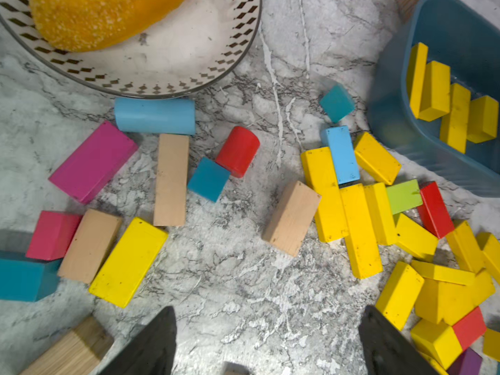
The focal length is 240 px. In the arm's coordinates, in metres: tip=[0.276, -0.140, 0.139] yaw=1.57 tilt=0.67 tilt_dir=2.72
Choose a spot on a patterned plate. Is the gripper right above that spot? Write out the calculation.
Patterned plate: at (198, 45)
Spot straight below the gripper: (222, 261)
Offset right in the picture ≈ -0.028 m
Offset up in the picture ≈ 0.189 m
Picture right, in the arm's axes = (cos(yaw), sin(yaw)) = (cos(1.57), sin(1.57)) = (0.001, 1.000)
Picture up, in the arm's axes = (-sin(yaw), cos(yaw)) = (-1.000, 0.001)
Move = offset right * picture right + offset up * picture up = -0.028 * (0.001, 1.000) + 0.189 * (-1.000, 0.001) = (-0.189, -0.028) m
Goal = tip + move = (0.276, -0.140) + (-0.189, -0.028) = (0.087, -0.168) m
Distance to move = sqrt((-0.189)^2 + (-0.028)^2) = 0.191 m
Lined up (within 0.02 m)? 0.191 >= 0.02, so no
